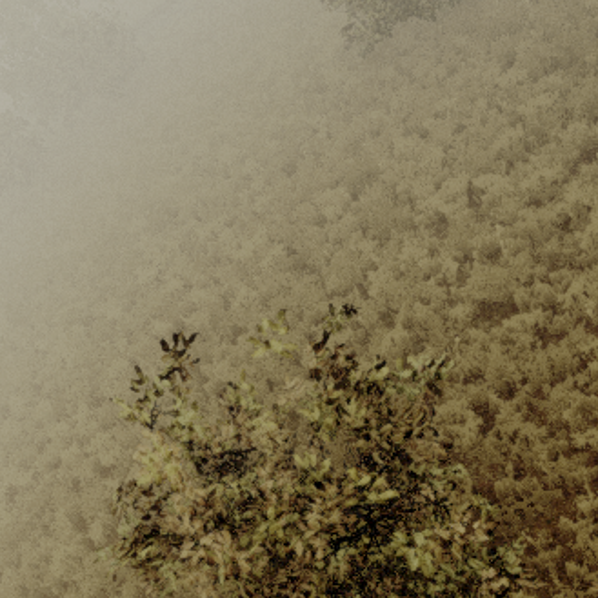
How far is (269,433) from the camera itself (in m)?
4.28

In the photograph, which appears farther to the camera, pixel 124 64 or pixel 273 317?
pixel 124 64

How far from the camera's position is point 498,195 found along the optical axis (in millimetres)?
11350

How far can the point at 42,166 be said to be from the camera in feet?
88.6

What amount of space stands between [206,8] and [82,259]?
58.5 ft

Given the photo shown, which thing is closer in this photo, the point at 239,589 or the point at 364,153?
the point at 239,589

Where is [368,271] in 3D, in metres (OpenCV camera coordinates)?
(1.13, -0.40, 11.07)

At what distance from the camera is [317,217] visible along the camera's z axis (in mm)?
13797

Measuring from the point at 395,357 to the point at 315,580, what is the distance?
626 centimetres

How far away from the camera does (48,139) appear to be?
103 feet

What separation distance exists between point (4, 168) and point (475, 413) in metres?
24.5

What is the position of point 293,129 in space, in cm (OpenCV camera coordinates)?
(-32, -429, 1664)

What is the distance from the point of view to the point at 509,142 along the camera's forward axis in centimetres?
1187

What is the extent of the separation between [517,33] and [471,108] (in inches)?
84.1

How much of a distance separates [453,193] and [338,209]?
2.44m

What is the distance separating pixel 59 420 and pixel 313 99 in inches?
454

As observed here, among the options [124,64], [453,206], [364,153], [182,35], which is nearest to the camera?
[453,206]

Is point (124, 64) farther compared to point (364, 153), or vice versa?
point (124, 64)

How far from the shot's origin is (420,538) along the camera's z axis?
3.22 meters

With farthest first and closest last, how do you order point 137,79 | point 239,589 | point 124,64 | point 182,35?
point 182,35
point 137,79
point 124,64
point 239,589

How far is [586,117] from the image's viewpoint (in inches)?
473

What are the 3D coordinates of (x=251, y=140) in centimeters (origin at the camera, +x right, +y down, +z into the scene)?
(-152, -439, 1783)

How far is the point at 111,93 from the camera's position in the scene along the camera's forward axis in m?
28.1
